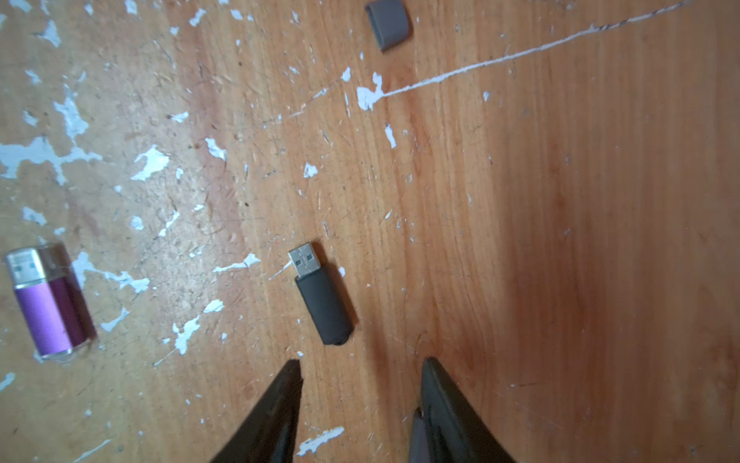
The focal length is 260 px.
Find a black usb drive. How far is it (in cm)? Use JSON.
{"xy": [332, 322], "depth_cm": 13.2}
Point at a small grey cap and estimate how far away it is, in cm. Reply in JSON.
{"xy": [386, 16], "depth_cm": 12.1}
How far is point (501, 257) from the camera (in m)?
0.145
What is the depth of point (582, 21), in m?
0.134
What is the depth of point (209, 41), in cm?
11.9
